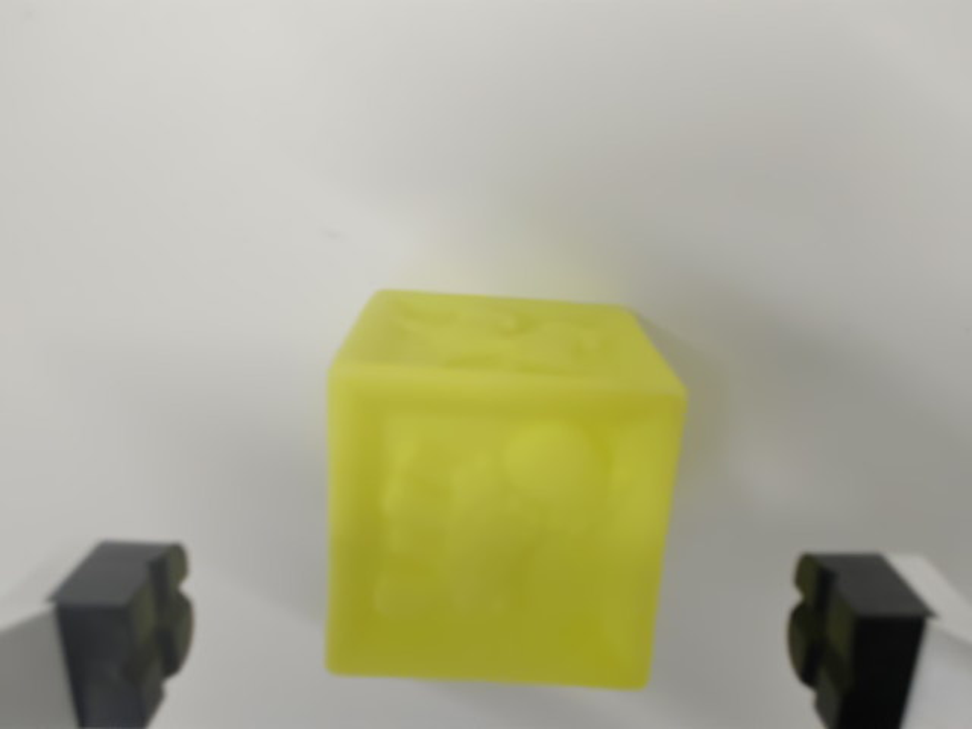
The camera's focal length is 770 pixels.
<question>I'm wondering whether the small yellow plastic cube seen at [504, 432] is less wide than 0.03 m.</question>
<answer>No</answer>
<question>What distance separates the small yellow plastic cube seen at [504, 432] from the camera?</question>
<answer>Approx. 11.9 cm</answer>
